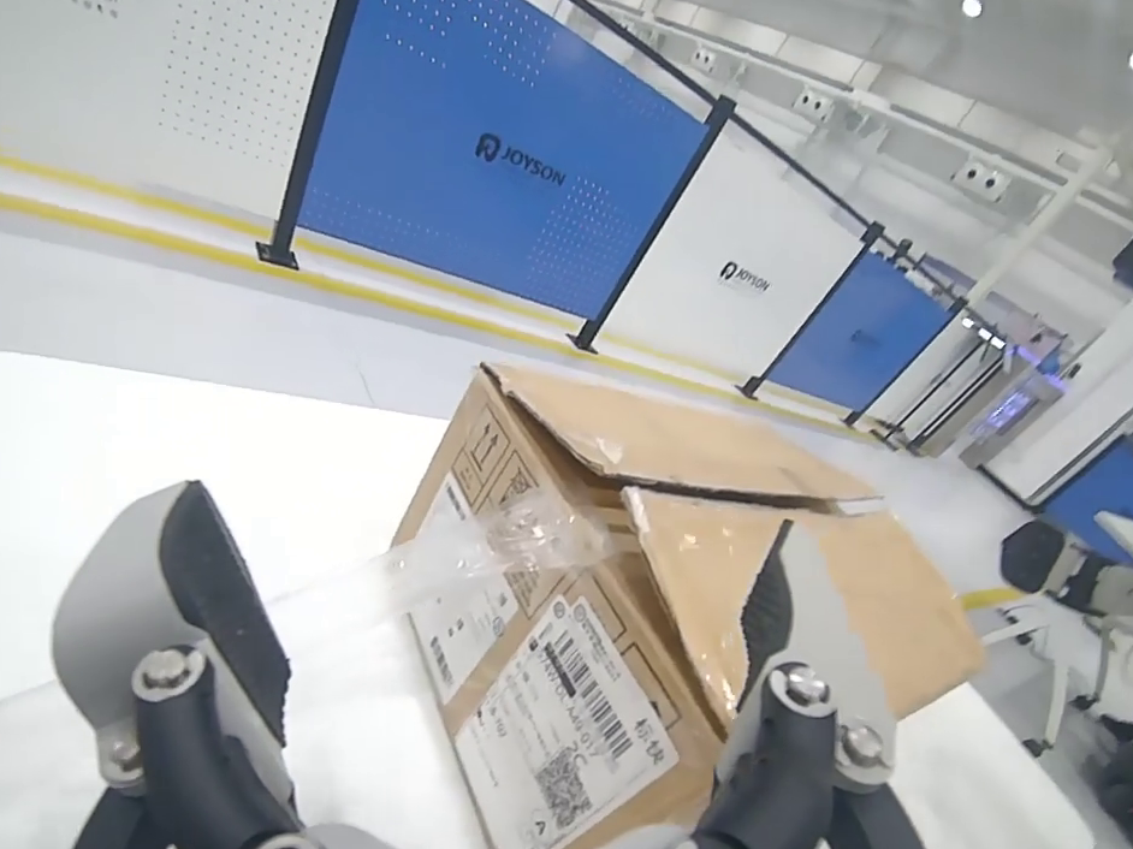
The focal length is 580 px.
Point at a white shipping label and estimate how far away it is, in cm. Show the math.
Position in the image: (564, 737)
Endpoints: (505, 667), (600, 819)
Size in pixels = sqrt((600 - 505)**2 + (819 - 667)**2) = 179 px
Real size ~ 7.9 cm
Depth = focal length * real size / size in pixels = 580 * 7.9 / 179 = 25.6 cm
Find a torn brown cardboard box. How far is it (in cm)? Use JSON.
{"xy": [586, 689], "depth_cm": 24.1}
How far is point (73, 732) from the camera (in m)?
0.247
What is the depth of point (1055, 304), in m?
4.582
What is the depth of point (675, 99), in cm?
205.9
